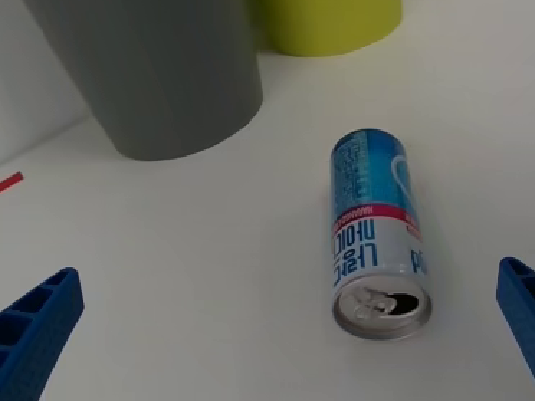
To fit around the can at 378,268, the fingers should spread 2 inches.
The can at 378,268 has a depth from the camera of 11 inches.
